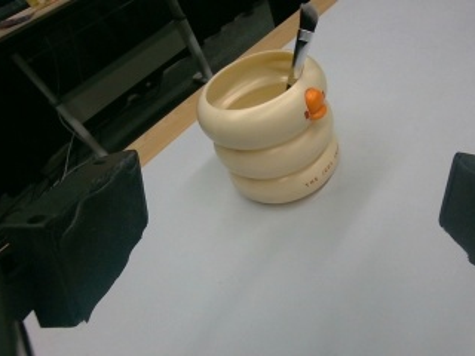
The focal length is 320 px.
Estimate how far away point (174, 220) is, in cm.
30.9
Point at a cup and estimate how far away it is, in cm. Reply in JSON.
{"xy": [273, 129], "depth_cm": 22.1}
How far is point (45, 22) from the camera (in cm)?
86.8
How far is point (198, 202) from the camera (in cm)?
31.6
